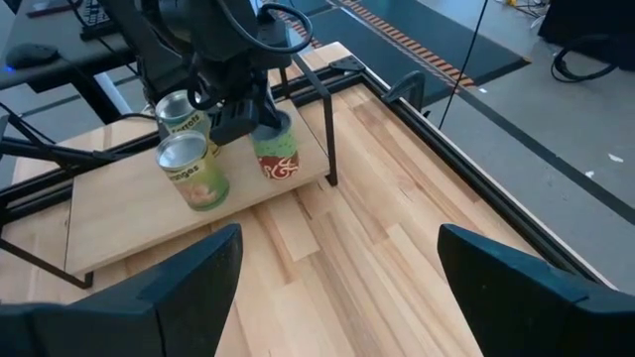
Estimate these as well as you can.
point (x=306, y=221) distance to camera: 19.4 inches
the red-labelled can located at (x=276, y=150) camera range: 17.4 inches
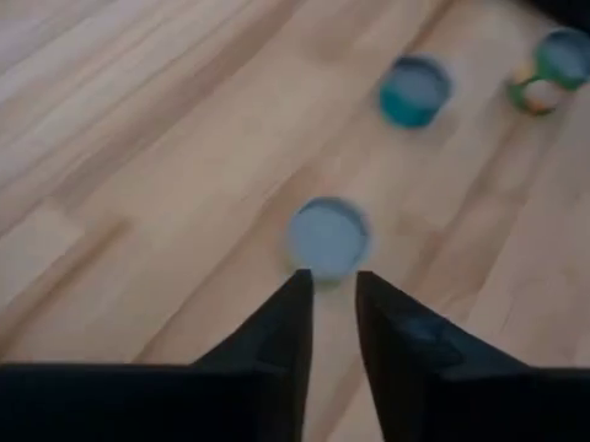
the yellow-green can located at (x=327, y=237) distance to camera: 11.9 inches
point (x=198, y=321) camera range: 11.4 inches
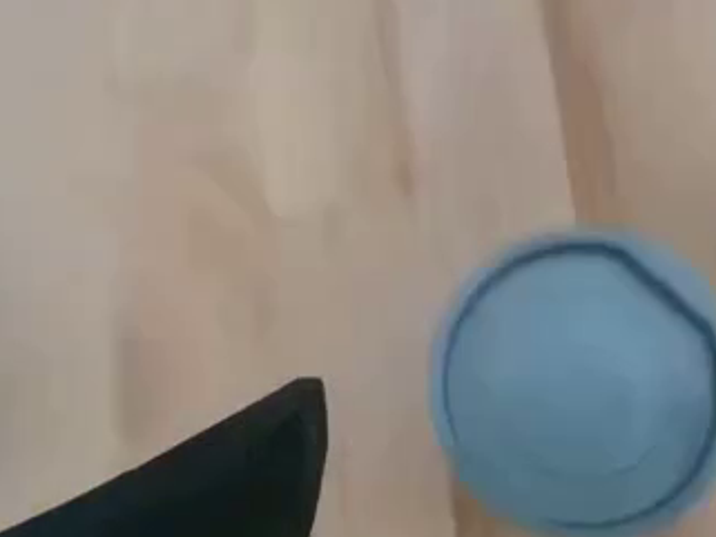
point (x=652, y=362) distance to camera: 5.5 inches
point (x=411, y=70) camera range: 8.9 inches
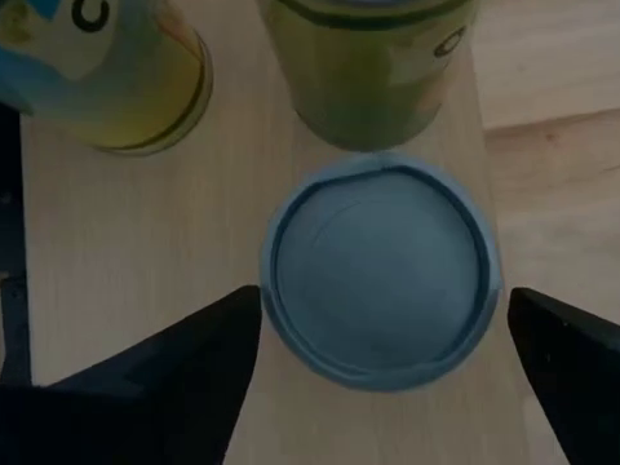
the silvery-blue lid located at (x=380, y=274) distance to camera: 4.5 inches
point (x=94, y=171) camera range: 7.3 inches
